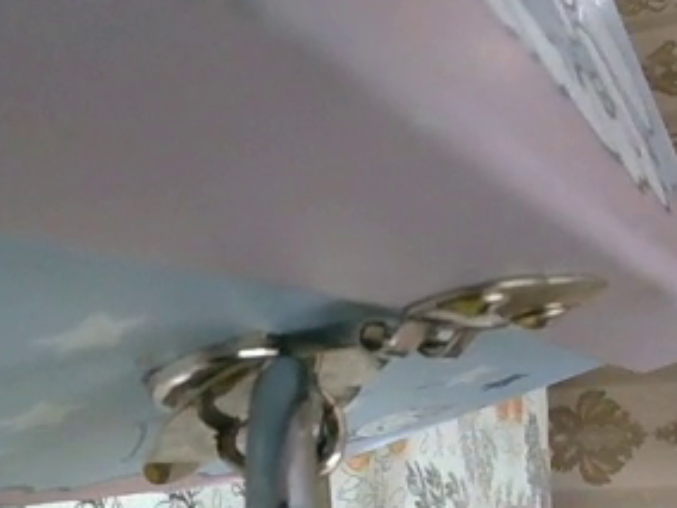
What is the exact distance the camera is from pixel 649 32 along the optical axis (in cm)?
75.2

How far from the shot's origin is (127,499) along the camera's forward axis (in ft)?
0.612

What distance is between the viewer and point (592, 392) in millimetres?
676

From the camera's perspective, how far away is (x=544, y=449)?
60.1cm

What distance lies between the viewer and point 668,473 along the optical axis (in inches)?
25.11
